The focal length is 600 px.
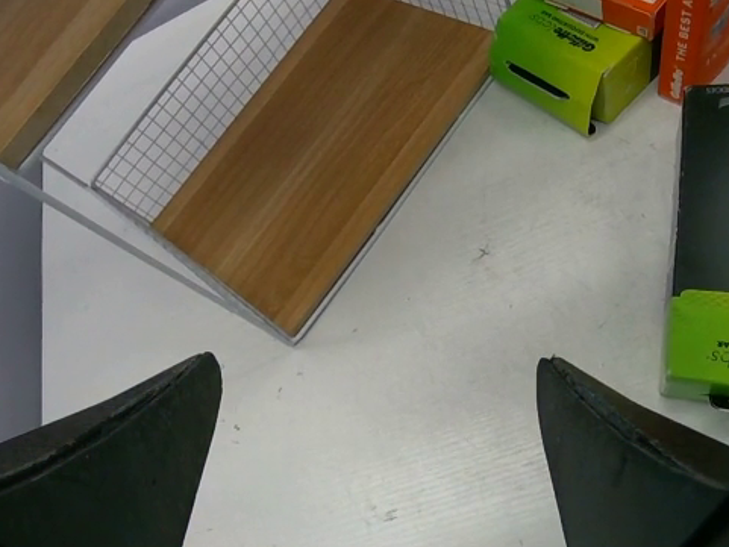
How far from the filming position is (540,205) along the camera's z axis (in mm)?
416

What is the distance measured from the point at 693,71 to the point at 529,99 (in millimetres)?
114

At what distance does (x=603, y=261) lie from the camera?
383 mm

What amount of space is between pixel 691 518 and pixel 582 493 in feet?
0.14

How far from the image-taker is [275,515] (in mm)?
402

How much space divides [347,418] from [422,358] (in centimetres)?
6.6

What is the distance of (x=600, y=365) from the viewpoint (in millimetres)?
358

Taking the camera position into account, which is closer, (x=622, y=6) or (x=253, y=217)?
(x=622, y=6)

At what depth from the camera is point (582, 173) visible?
413mm

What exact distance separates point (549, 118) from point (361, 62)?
0.564 feet

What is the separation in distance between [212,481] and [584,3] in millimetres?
415

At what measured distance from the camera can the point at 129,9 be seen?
0.25m

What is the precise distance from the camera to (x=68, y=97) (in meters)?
0.25

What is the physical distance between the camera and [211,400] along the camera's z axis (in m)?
0.14

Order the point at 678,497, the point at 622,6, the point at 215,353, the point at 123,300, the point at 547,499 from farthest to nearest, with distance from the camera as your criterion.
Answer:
the point at 123,300 > the point at 215,353 > the point at 622,6 > the point at 547,499 > the point at 678,497

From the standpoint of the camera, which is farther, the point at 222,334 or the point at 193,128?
the point at 193,128

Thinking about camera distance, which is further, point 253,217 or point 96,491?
point 253,217

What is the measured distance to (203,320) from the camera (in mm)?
491

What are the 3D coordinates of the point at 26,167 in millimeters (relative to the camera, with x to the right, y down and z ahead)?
(-138, -43, 253)

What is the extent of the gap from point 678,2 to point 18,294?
0.61 meters

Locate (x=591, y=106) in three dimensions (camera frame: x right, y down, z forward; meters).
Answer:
(0.157, -0.115, 0.406)

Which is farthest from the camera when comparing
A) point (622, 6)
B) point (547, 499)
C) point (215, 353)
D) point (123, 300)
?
point (123, 300)

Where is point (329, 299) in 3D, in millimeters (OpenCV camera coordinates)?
(-26, 20, 450)
